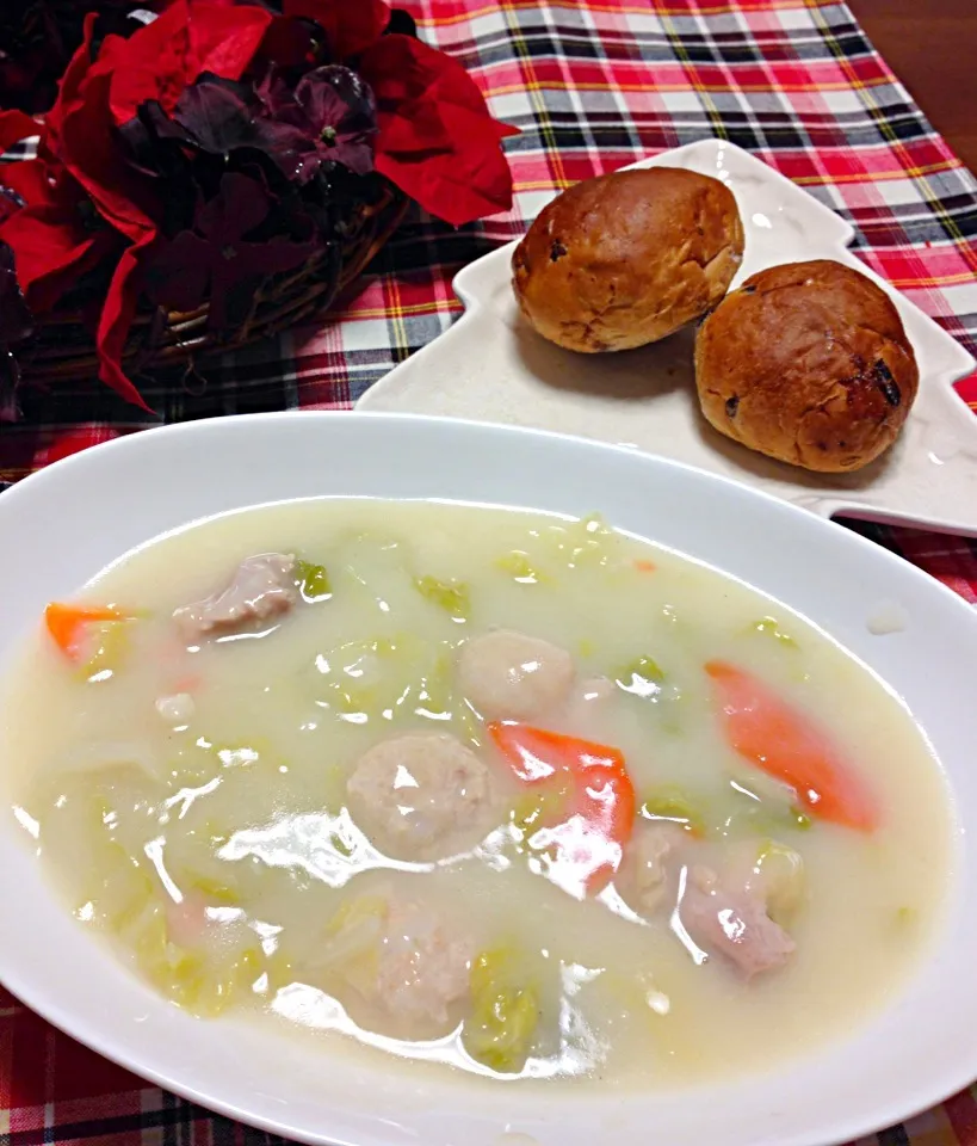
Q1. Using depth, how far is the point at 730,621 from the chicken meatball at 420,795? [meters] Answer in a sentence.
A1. distance from the point at 730,621 to the chicken meatball at 420,795 is roughly 0.094 m

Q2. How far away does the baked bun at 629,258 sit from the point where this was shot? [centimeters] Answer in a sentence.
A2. The camera sees the baked bun at 629,258 at a depth of 44.1 cm.

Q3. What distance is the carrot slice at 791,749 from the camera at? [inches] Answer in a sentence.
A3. The carrot slice at 791,749 has a depth from the camera of 14.2 in.

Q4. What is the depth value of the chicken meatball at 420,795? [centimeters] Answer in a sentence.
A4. The camera sees the chicken meatball at 420,795 at a depth of 34.0 cm.

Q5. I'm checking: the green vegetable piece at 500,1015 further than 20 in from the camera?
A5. no

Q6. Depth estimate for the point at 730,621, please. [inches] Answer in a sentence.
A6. The point at 730,621 lies at roughly 15.2 in from the camera.

